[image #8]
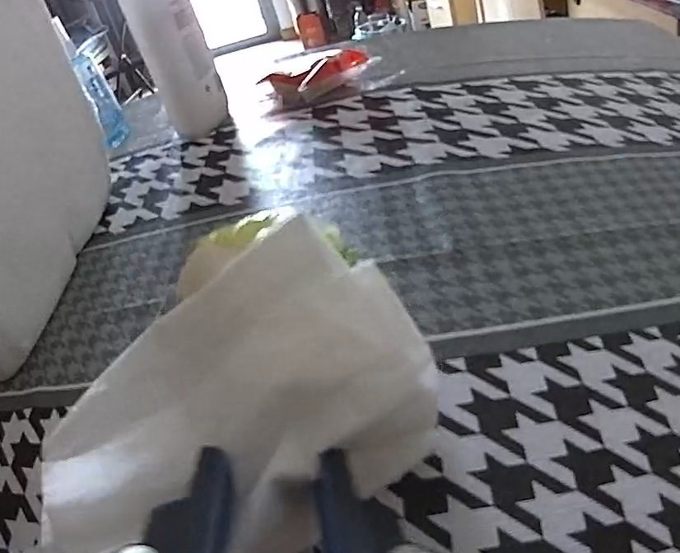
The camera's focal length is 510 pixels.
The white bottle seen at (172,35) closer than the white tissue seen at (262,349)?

No.

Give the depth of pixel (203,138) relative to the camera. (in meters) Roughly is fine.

0.35

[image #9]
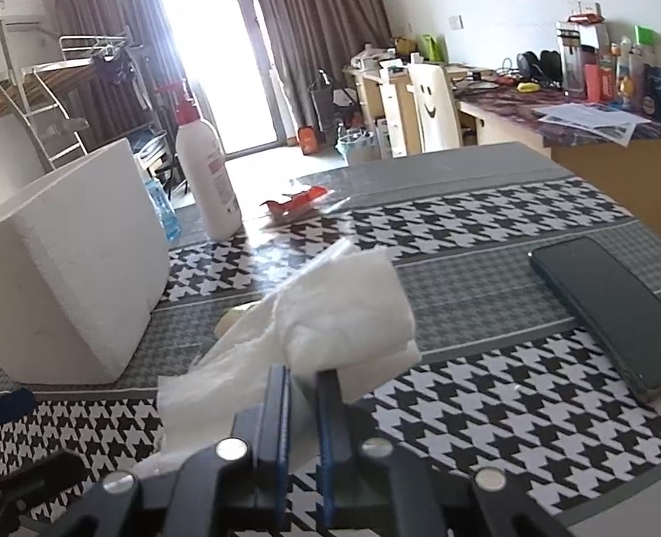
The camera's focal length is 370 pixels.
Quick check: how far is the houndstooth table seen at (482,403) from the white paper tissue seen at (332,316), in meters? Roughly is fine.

0.13

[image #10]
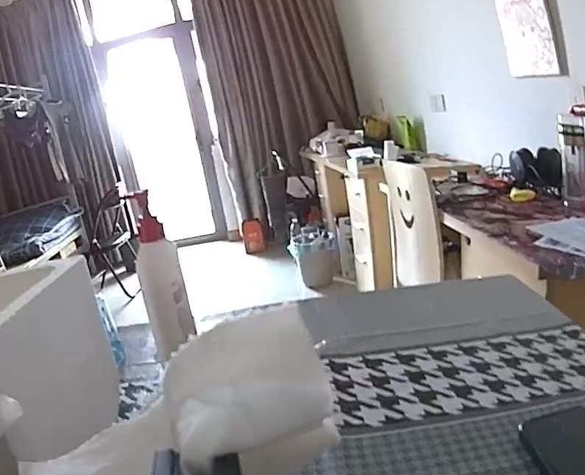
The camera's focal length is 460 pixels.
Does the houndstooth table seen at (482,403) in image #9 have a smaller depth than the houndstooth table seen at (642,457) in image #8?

No.

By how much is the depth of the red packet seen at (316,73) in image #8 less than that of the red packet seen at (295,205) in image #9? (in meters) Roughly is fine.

0.09

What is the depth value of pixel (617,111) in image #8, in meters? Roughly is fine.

0.28

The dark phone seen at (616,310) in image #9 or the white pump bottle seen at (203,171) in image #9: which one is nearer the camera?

dark phone

